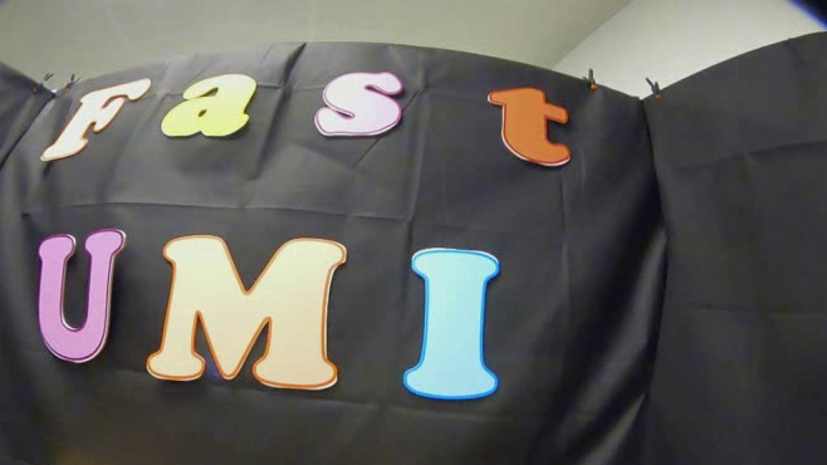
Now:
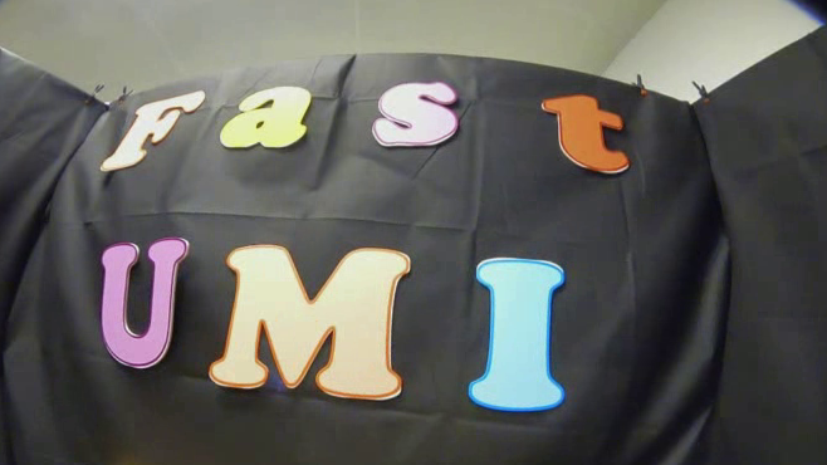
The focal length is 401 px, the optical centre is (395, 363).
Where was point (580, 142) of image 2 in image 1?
[522, 135]
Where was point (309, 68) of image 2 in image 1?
[257, 56]
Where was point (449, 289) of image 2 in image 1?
[385, 279]
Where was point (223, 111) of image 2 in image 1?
[166, 99]
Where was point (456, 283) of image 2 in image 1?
[392, 273]
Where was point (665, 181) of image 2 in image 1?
[605, 175]
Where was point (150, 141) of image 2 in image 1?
[91, 130]
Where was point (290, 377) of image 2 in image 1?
[227, 368]
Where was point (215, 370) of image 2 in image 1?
[152, 362]
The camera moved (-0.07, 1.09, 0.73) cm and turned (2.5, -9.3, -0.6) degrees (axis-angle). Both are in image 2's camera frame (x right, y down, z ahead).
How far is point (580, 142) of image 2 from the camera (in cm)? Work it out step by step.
Same point in image 1: (522, 135)
Lens distortion: too large to triangulate
Estimated depth ≈ 73.1 cm
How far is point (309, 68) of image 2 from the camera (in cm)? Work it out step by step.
Same point in image 1: (257, 56)
Lens distortion: too large to triangulate
Estimated depth ≈ 81.3 cm
